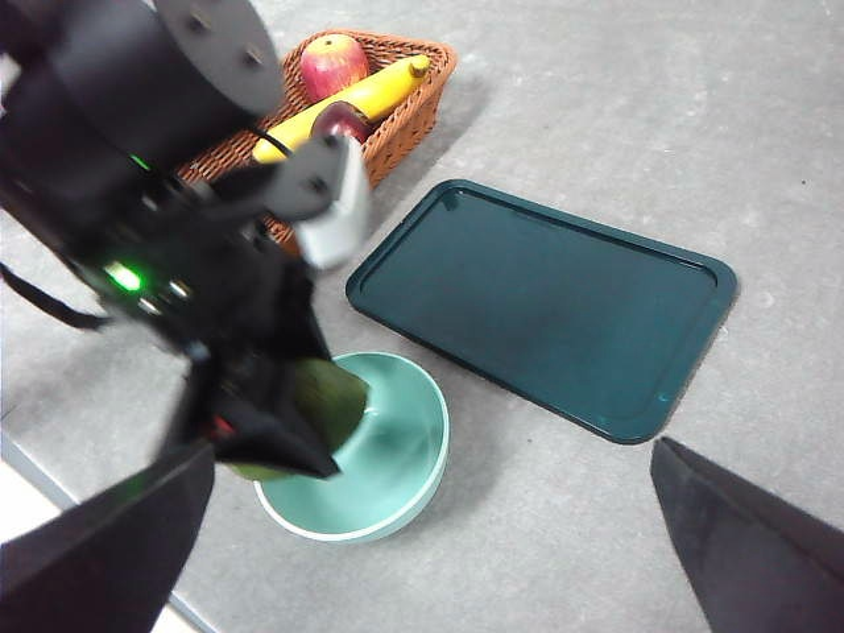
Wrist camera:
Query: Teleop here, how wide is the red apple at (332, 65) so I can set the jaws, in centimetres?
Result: 6.7 cm
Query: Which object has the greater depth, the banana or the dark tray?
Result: The banana
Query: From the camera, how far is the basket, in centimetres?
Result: 55.5 cm
